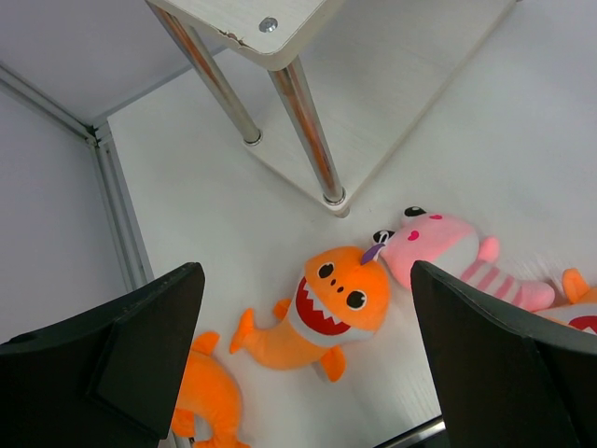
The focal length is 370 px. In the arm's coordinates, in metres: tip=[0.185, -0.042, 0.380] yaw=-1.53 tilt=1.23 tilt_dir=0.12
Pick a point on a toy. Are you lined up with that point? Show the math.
Toy: at (339, 305)
Where the gripper would land if lowered straight down: (367, 328)
Gap right in the picture ≈ -0.029 m
Gap up in the picture ≈ 0.023 m
Picture right, in the arm's axes = (cos(yaw), sin(yaw)) = (cos(-1.53), sin(-1.53)) = (0.041, -0.999)
Picture up, in the arm's axes = (-sin(yaw), cos(yaw)) = (0.999, 0.041)
Move = gap right × picture right + gap up × picture up = -0.029 × (0.041, -0.999) + 0.023 × (0.999, 0.041) = (0.022, 0.030) m
New position = tip + move = (0.185, -0.042) + (0.022, 0.030) = (0.207, -0.012) m
Length of the move = √(0.022² + 0.030²) = 0.037 m
Lined up (within 0.02 m)? 0.037 ≥ 0.02, so no
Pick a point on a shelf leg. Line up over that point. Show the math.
Shelf leg: at (183, 35)
Where the gripper would land if lowered straight down: (367, 328)
Gap right in the picture ≈ -0.140 m
Gap up in the picture ≈ 0.255 m
Picture right, in the arm's axes = (cos(yaw), sin(yaw)) = (cos(-1.53), sin(-1.53)) = (0.041, -0.999)
Picture up, in the arm's axes = (-sin(yaw), cos(yaw)) = (0.999, 0.041)
Move = gap right × picture right + gap up × picture up = -0.140 × (0.041, -0.999) + 0.255 × (0.999, 0.041) = (0.249, 0.150) m
New position = tip + move = (0.185, -0.042) + (0.249, 0.150) = (0.434, 0.108) m
Length of the move = √(0.249² + 0.150²) = 0.291 m
Already lined up (within 0.02 m)? 0.291 ≥ 0.02, so no
